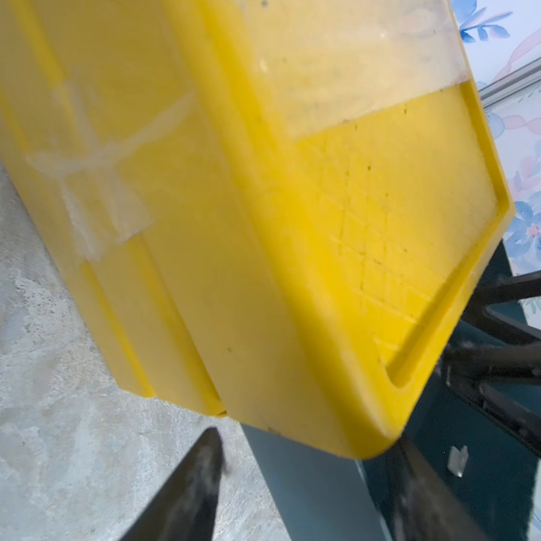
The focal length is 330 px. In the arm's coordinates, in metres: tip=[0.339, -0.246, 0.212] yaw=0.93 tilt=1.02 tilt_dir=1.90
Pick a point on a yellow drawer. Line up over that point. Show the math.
Yellow drawer: pixel (229, 111)
Where the gripper would land: (306, 437)
Error right in the image ≈ -0.048 m
Error up in the image ≈ 0.061 m
Image right, in the arm's axes = (cos(yaw), sin(yaw)) = (cos(0.93), sin(0.93)) = (0.598, 0.802)
Image up, in the arm's axes = (-sin(yaw), cos(yaw)) = (-0.802, 0.598)
Move = error right · image right + error up · image up = -0.048 · (0.598, 0.802) + 0.061 · (-0.802, 0.598) = (-0.078, -0.002) m
Target = tip + move = (0.339, -0.246) + (-0.078, -0.002) = (0.261, -0.248) m
Distance to move = √((-0.078)² + (-0.002)²) = 0.078 m
Lined up already (within 0.02 m)? 0.078 ≥ 0.02, so no
